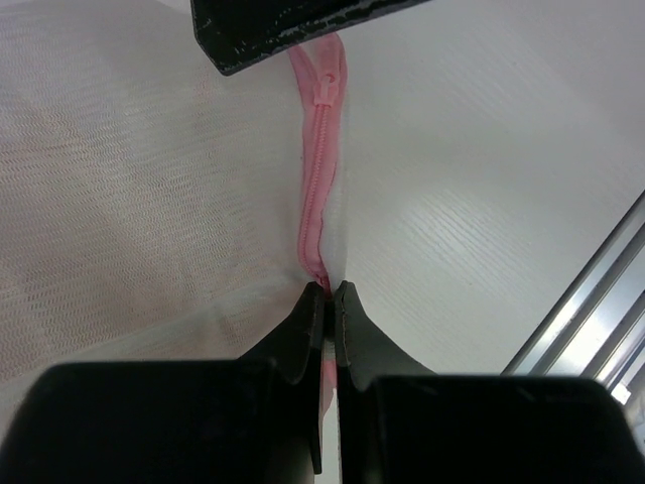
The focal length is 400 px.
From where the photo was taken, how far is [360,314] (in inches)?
4.28

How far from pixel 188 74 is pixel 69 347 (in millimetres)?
174

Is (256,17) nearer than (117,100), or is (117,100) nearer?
(256,17)

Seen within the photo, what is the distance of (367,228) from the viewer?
0.257 metres

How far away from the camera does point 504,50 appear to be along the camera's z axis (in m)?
0.271

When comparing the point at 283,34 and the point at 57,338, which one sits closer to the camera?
the point at 283,34

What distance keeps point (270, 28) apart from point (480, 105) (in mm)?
217

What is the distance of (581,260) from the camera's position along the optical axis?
272 millimetres

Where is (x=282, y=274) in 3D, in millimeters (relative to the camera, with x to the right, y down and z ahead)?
(-28, 20, 242)

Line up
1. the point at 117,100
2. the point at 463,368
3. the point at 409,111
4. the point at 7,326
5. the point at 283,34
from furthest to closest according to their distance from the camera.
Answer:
the point at 409,111 → the point at 117,100 → the point at 7,326 → the point at 283,34 → the point at 463,368

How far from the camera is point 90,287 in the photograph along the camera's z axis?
0.711 ft

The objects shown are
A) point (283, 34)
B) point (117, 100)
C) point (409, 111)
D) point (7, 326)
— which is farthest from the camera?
point (409, 111)

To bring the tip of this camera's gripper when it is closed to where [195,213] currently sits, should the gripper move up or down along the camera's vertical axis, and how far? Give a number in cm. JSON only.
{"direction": "up", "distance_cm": 3.7}

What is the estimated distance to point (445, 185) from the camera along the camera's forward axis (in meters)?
0.264

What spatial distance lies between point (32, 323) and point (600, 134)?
378 millimetres

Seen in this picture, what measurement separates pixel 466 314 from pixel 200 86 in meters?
0.225

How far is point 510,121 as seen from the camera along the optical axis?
270 mm

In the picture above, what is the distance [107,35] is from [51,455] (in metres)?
0.269

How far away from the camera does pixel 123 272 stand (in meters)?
0.221

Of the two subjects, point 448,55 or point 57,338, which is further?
point 448,55

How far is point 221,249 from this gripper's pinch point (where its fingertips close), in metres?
0.108

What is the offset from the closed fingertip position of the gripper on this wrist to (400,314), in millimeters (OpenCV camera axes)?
(47, 28, 108)

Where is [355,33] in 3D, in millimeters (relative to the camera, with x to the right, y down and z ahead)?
(18, -139, 261)

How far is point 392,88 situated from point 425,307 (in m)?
0.147

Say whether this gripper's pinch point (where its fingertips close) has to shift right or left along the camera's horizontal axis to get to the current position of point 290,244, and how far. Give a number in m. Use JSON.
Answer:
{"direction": "left", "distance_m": 0.024}

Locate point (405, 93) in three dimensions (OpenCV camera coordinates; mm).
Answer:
(52, -100, 263)

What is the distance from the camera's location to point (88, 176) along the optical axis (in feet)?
0.727
